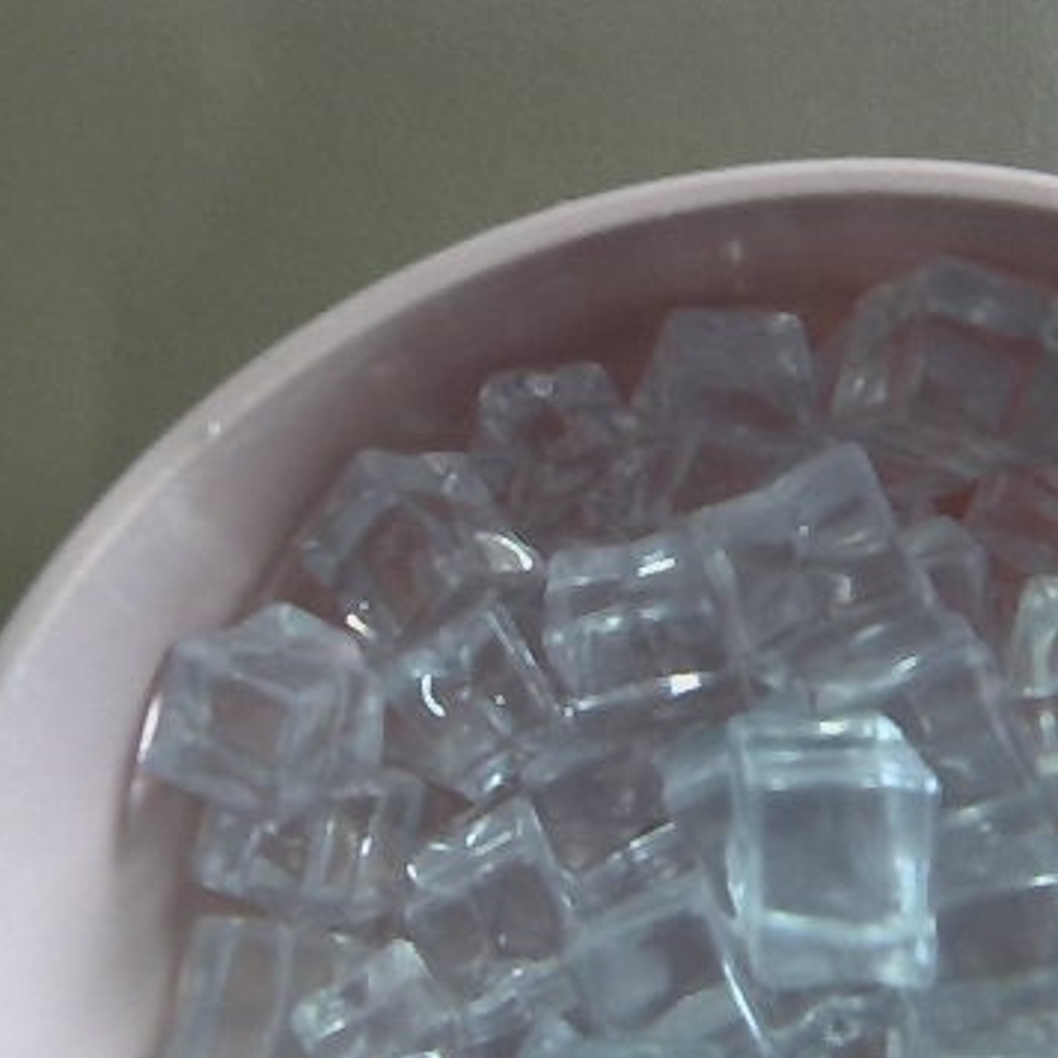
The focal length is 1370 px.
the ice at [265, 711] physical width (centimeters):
3.0
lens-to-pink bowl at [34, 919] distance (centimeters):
16.5
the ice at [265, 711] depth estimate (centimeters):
18.1
